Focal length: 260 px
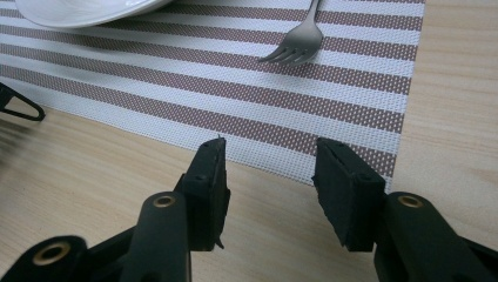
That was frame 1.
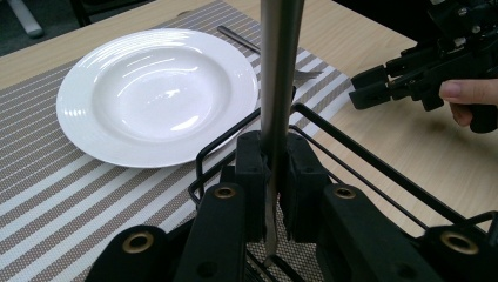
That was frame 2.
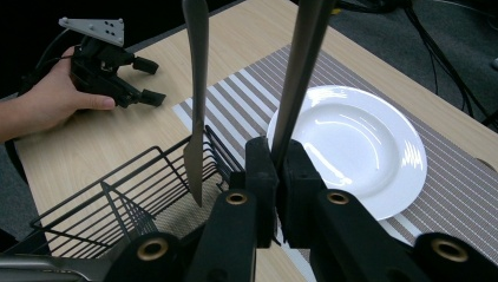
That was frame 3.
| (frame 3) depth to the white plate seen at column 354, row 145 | 14.8 inches |
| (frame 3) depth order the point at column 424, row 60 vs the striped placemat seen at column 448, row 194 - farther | the point at column 424, row 60 |
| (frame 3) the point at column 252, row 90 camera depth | 17.6 inches |
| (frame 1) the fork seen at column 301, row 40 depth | 6.2 inches |
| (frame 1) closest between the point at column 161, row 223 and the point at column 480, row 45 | the point at column 161, row 223 |
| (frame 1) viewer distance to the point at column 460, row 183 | 4.2 inches |
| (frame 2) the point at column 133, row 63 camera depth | 12.5 inches |
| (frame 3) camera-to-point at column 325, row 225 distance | 2.5 inches |
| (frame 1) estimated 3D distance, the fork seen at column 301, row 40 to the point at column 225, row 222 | 4.5 inches |
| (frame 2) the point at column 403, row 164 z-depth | 11.3 inches |
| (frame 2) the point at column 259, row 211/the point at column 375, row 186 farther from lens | the point at column 375, row 186 |
